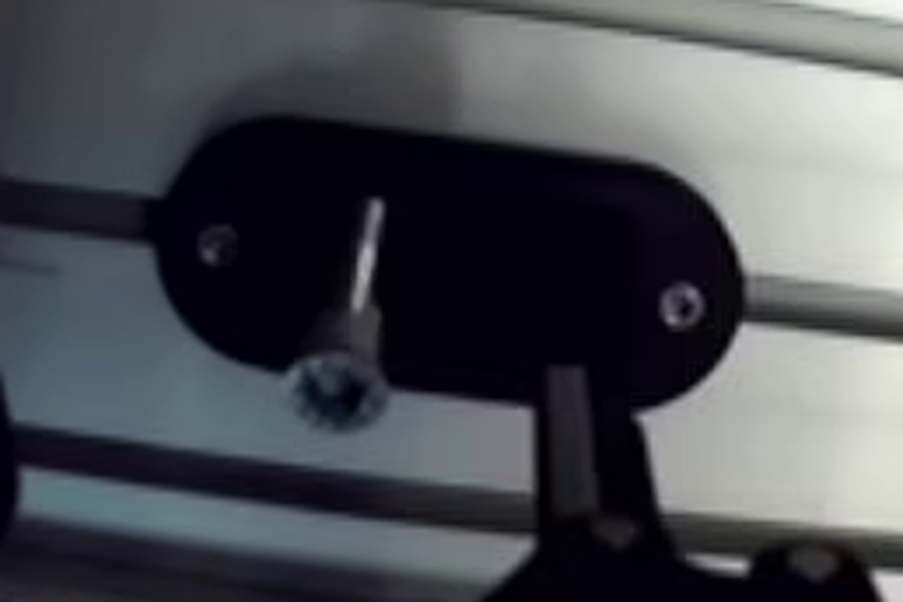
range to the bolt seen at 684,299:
23.6 centimetres
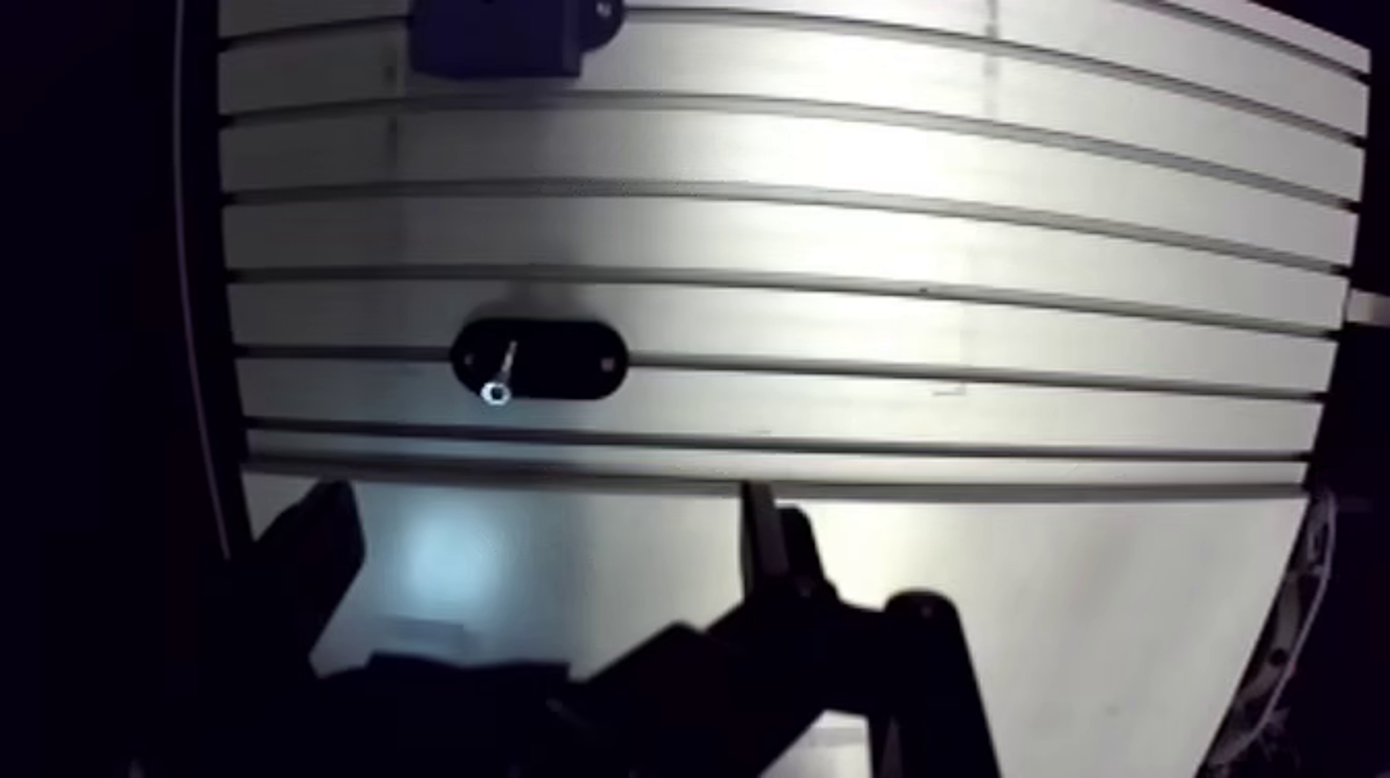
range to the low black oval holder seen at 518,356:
45.0 centimetres
